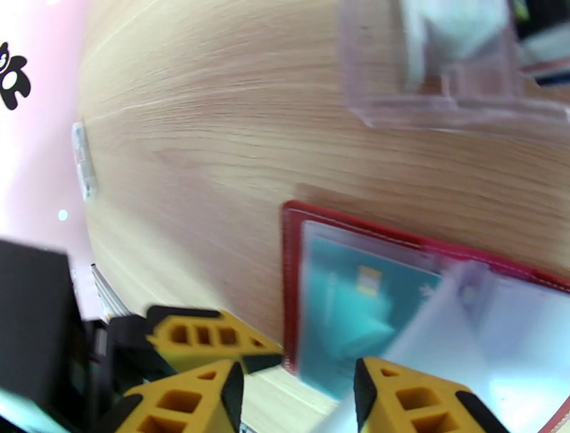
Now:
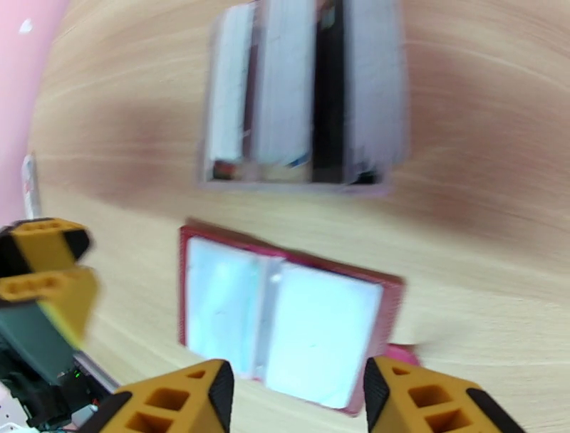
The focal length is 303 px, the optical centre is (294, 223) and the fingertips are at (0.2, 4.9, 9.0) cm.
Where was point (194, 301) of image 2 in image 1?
[314, 325]
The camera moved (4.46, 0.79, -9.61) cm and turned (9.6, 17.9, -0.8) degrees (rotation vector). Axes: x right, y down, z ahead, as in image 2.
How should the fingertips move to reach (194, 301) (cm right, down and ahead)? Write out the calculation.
In image 1: (314, 325)
Lens distortion: small
Corrected for the turn = (314, 325) rotated by (-9.6, -17.9, 0.8) degrees = (213, 390)
Disparity in y = 390 - 301 = 89 px
Pixels from centre = 390 - 223 = 167 px
Depth = (focal length × move down - pixels from centre × move ahead) / disparity = (303 × 0.79 - 167 × (-9.61)) / 89 = (239.37 - (-1604.87)) / 89 = 1844.24 / 89 = 20.7 cm
Right of the camera ≈ -7.4 cm
Down from the camera ≈ 5.7 cm
From the fingertips = (right, down, depth) - fingertips = (-7.4, 5.7, 20.7) - (0.2, 4.9, 9.0) = (-7.6, 0.8, 11.7) cm
Is that point where the fingertips would close? no
